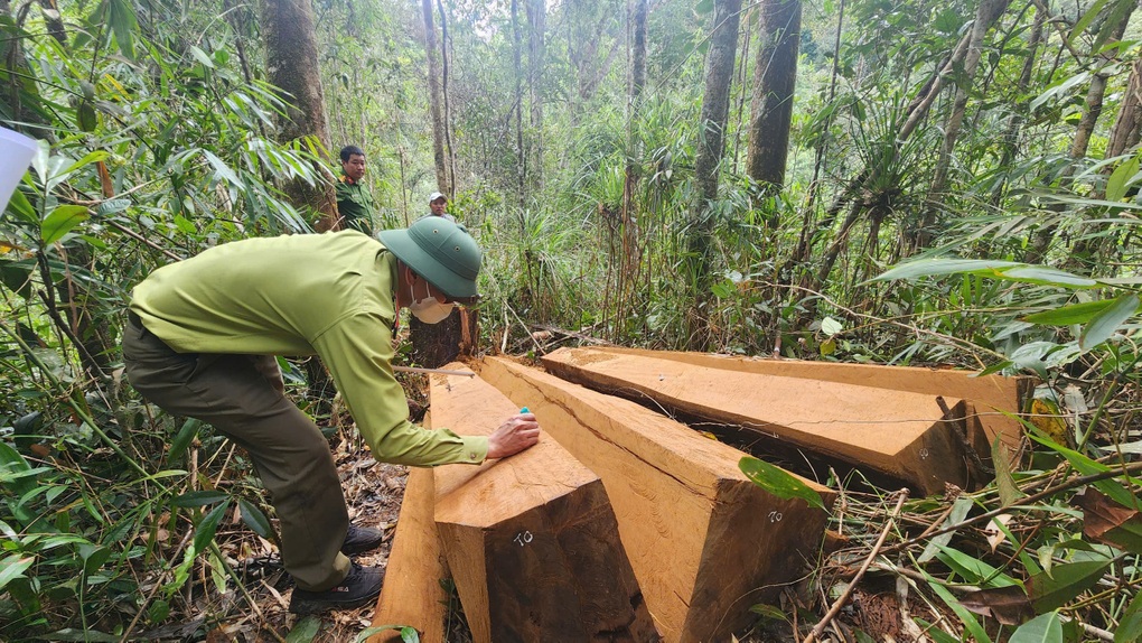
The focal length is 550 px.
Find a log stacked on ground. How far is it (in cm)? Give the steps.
Position in the image: (796, 410)
Edge pixels: (543, 359), (964, 452)
Apparent size = sqrt((964 - 543)^2 + (452 - 359)^2) = 431 px
Actual size: about 118.8 cm
Distance from the camera = focal length * actual size / apparent size = 550 * 118.8 / 431 = 151.6 cm
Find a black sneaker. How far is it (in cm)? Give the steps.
Position in the image: (340, 594)
Edge pixels: (289, 609), (384, 578)
Apparent size = sqrt((384 - 289)^2 + (609 - 578)^2) = 100 px
Actual size: about 30.6 cm
Distance from the camera = focal length * actual size / apparent size = 550 * 30.6 / 100 = 168.3 cm
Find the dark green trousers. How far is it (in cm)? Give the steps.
Position in the image: (263, 440)
Edge pixels: (132, 314), (347, 572)
Apparent size = sqrt((347 - 132)^2 + (572 - 314)^2) = 336 px
Actual size: about 97.8 cm
Distance from the camera = focal length * actual size / apparent size = 550 * 97.8 / 336 = 160.1 cm
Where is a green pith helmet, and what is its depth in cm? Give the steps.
Position in the image: (438, 254)
Edge pixels: (383, 230), (475, 278)
Apparent size = sqrt((475 - 383)^2 + (278 - 230)^2) = 104 px
Actual size: about 29.4 cm
Distance from the camera = focal length * actual size / apparent size = 550 * 29.4 / 104 = 155.5 cm
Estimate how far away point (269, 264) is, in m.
1.442
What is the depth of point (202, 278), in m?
1.476
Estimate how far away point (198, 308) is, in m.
1.472
